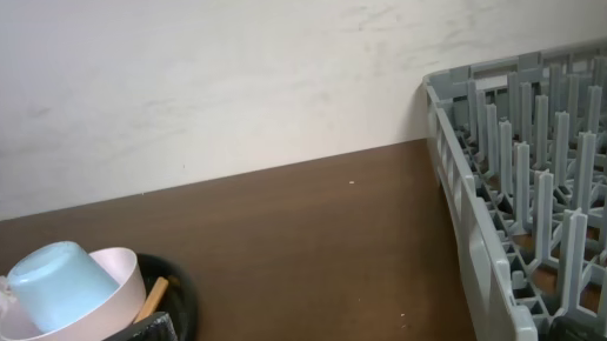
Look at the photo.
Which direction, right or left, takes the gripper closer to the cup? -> left
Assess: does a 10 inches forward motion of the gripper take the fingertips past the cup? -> yes
